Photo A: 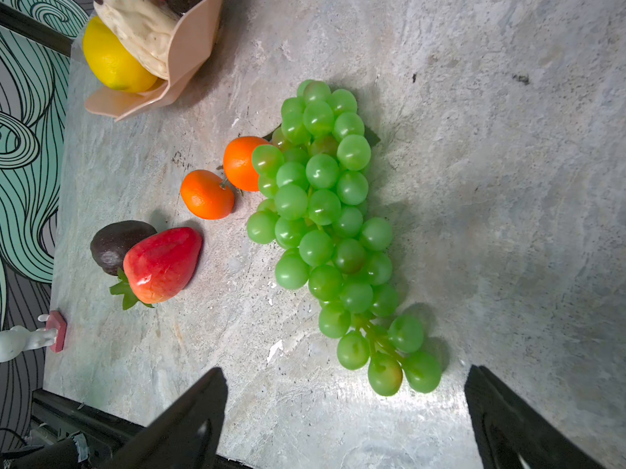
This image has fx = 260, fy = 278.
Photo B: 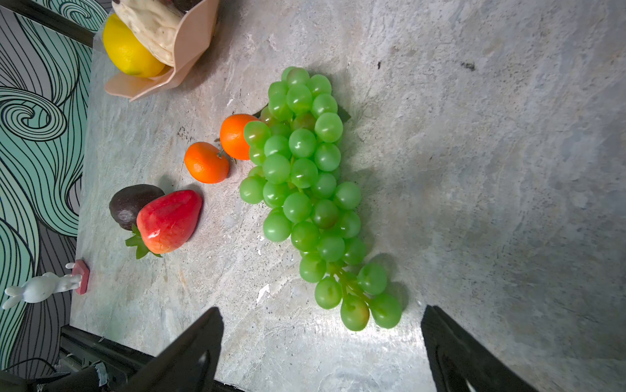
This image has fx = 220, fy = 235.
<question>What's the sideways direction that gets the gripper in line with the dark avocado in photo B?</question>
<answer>Left</answer>
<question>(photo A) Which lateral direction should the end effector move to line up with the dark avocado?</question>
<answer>Left</answer>
